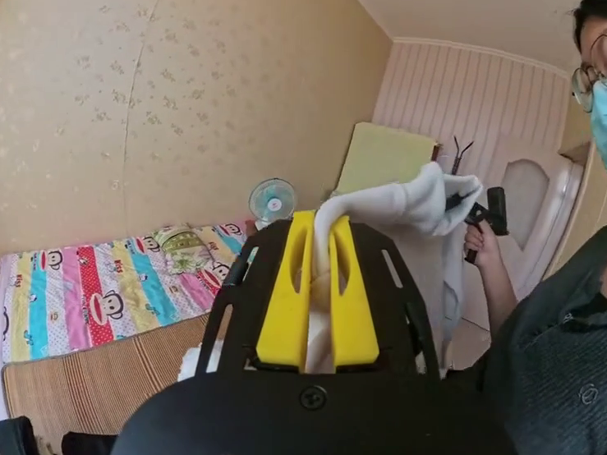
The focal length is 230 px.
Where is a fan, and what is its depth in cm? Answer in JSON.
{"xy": [272, 199], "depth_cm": 164.2}
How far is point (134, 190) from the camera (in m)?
1.055
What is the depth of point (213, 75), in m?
1.071
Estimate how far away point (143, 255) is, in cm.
108.4
